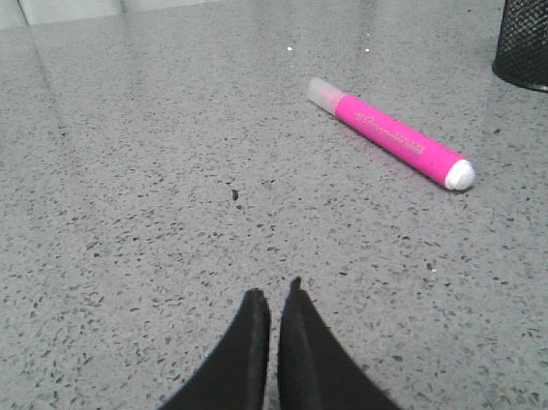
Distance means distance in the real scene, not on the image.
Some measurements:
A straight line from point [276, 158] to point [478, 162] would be 10.4 cm long.
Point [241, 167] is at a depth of 25.7 cm.
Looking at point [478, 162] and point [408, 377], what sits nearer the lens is point [408, 377].
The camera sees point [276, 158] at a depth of 26.2 cm.
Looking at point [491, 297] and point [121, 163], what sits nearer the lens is point [491, 297].
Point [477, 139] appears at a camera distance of 25.7 cm.
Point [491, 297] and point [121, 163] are 20.1 cm apart.
